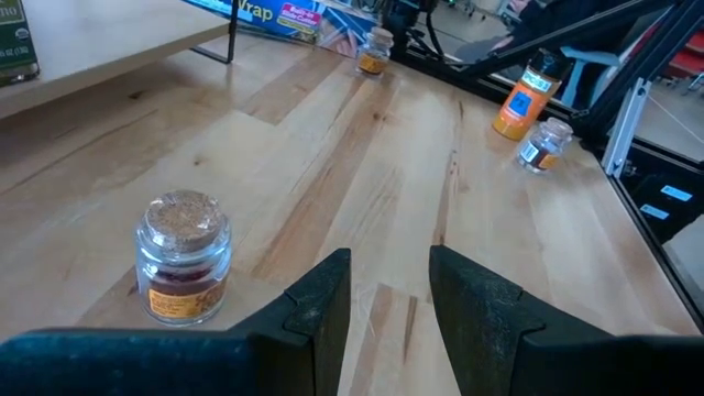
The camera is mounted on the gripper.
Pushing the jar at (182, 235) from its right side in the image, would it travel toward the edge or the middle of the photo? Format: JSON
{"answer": "the edge"}
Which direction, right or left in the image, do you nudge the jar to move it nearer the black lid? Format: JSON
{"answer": "right"}
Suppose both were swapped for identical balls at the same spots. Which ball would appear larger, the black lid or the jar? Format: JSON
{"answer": "the jar"}
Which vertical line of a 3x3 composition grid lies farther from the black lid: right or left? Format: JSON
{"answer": "left"}
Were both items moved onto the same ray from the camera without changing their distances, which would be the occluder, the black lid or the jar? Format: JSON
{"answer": "the jar"}
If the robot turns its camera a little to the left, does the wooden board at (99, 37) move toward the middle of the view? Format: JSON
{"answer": "yes"}
